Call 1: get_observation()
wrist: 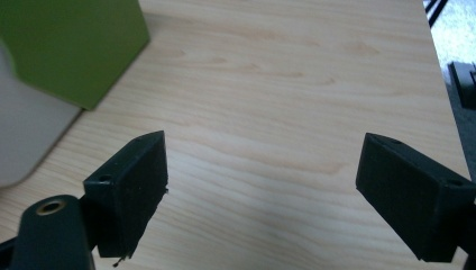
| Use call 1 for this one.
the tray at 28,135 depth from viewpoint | 184 mm |
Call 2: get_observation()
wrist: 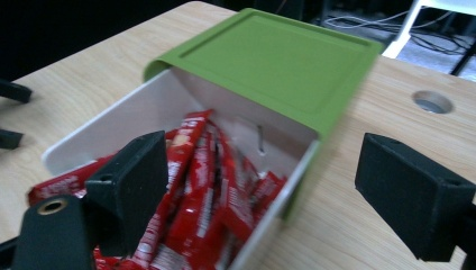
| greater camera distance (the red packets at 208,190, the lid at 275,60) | The lid |
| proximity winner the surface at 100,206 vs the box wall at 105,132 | The surface at 100,206 |
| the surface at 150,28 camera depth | 517 mm |
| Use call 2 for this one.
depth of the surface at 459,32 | 1581 mm |
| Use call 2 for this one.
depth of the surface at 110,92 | 372 mm |
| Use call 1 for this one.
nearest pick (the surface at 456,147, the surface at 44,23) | The surface at 44,23 |
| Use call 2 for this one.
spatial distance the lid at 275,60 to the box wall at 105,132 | 138 mm |
